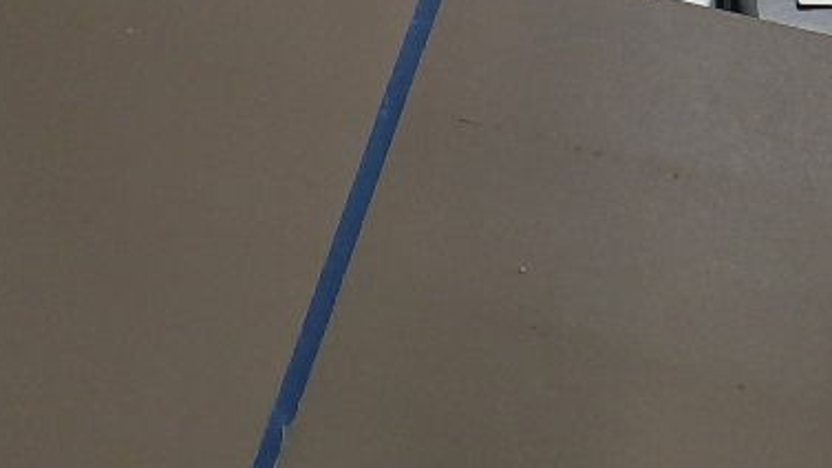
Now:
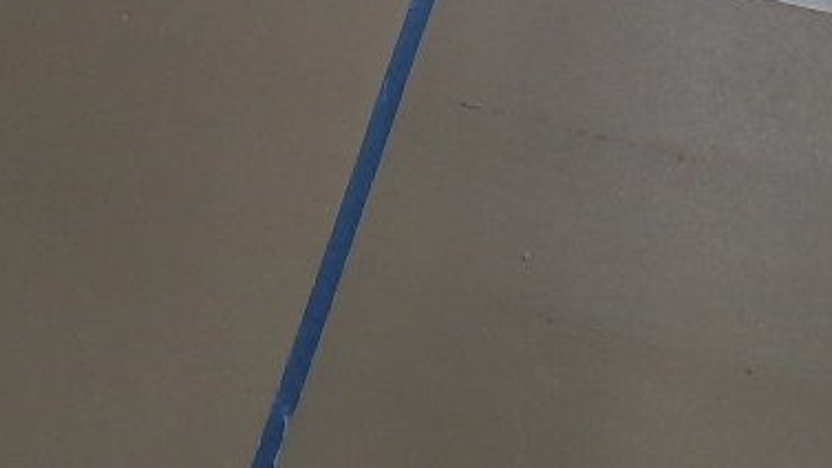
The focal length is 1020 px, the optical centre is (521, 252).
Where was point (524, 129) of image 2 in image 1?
[522, 145]
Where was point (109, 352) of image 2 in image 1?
[110, 361]
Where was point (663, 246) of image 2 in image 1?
[658, 262]
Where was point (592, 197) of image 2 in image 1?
[588, 213]
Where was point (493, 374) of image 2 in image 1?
[489, 386]
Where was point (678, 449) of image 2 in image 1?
[671, 462]
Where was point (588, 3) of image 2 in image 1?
[586, 21]
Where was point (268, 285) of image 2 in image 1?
[268, 297]
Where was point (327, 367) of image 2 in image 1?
[325, 378]
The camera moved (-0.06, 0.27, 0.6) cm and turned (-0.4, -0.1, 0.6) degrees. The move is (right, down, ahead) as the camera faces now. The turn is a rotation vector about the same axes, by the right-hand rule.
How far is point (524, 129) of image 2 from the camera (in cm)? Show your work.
Match in image 1: (522, 145)
Lens distortion: small
Corrected for the turn = (522, 145) rotated by (0.4, 0.1, -0.6) degrees = (523, 138)
Shift in y = 138 - 129 = 9 px, too small to triangulate
Estimated depth ~ 43.2 cm
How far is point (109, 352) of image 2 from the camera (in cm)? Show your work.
Match in image 1: (110, 361)
Lens distortion: small
Corrected for the turn = (110, 361) rotated by (0.4, 0.1, -0.6) degrees = (113, 358)
Shift in y = 358 - 352 = 6 px, too small to triangulate
Estimated depth ~ 41.9 cm
